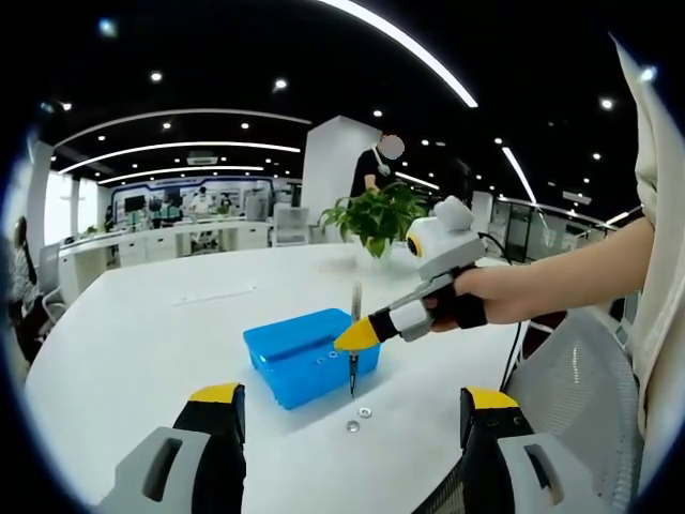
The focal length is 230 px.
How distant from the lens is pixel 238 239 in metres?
2.423

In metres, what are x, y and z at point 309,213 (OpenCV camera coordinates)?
(-0.748, -1.075, 3.519)

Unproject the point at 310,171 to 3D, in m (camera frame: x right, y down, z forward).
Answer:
(-0.757, -1.817, 3.451)

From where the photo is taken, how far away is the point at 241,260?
0.849 meters

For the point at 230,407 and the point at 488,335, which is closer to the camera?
the point at 230,407

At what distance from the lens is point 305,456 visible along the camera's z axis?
0.165 metres

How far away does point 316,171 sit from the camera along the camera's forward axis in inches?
131.37

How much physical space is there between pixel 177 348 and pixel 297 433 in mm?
256

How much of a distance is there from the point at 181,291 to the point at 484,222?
19.222 ft

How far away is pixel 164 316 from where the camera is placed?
357 mm

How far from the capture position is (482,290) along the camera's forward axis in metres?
0.189

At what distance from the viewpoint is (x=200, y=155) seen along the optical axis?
12.570ft

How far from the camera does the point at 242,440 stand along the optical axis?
0.069 meters

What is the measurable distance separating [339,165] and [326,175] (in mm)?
252

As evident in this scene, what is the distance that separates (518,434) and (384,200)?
76.2 cm

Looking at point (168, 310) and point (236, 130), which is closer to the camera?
point (168, 310)

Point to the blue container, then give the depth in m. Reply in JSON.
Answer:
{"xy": [289, 353], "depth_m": 0.322}

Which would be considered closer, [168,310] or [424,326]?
[424,326]

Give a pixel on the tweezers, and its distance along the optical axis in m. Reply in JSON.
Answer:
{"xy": [354, 359], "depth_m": 0.224}
